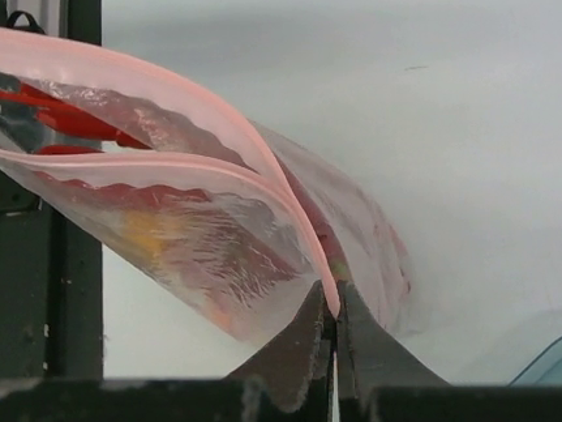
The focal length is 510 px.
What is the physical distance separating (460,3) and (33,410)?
0.625 metres

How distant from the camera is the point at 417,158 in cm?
48.1

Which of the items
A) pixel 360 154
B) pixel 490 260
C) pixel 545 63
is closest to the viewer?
pixel 490 260

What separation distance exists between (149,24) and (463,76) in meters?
0.331

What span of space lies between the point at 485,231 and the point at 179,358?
287mm

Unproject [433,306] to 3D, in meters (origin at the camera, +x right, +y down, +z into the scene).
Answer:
(0.130, 0.081, 0.422)

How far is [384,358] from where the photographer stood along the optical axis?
0.086 meters

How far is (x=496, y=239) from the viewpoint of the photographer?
446mm

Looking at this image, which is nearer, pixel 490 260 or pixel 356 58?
pixel 490 260

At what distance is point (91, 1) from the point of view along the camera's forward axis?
0.574m

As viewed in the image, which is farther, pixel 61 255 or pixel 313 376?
pixel 61 255

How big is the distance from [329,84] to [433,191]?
0.152 meters

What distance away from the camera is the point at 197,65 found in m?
0.529

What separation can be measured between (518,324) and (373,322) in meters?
0.365

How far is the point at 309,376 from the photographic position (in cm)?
7.9

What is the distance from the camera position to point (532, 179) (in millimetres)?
471

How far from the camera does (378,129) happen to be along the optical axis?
49.5cm

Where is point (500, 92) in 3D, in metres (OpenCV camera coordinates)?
(0.228, -0.124, 0.513)

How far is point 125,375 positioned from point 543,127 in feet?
1.477

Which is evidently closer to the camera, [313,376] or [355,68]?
[313,376]

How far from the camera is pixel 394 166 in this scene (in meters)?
0.478

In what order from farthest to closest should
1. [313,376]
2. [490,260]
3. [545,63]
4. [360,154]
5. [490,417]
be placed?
[545,63] → [360,154] → [490,260] → [313,376] → [490,417]

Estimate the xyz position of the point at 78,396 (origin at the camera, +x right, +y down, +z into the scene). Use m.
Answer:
(-0.013, 0.012, 0.035)
